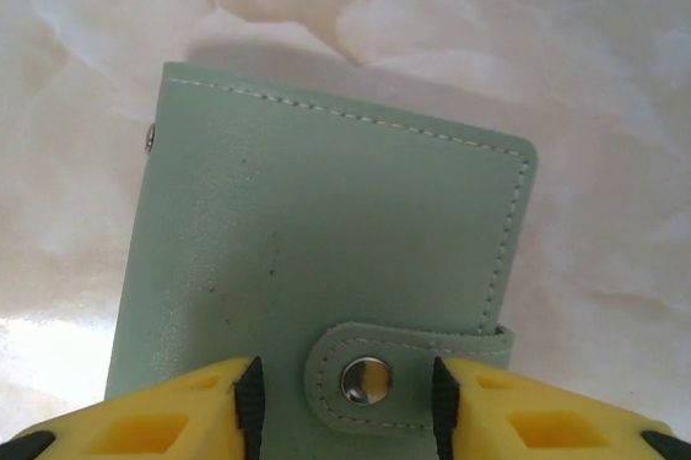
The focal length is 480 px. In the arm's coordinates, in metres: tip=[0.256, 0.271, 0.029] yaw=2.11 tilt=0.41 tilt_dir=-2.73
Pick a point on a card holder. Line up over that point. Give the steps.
Card holder: at (323, 218)
Going straight down, the gripper lands at: (348, 377)
Offset right in the picture ≈ -0.005 m
Offset up in the picture ≈ 0.031 m
Picture right, in the arm's axes = (cos(yaw), sin(yaw)) = (cos(2.11), sin(2.11)) = (-0.513, 0.858)
Picture up, in the arm's axes = (-sin(yaw), cos(yaw)) = (-0.858, -0.513)
Move = offset right · picture right + offset up · picture up = -0.005 · (-0.513, 0.858) + 0.031 · (-0.858, -0.513) = (-0.024, -0.020) m
New position = tip + move = (0.256, 0.271) + (-0.024, -0.020) = (0.232, 0.251) m
Distance to move = √((-0.024)² + (-0.020)²) = 0.031 m
Lined up before moving (within 0.02 m)? 0.031 ≥ 0.02, so no
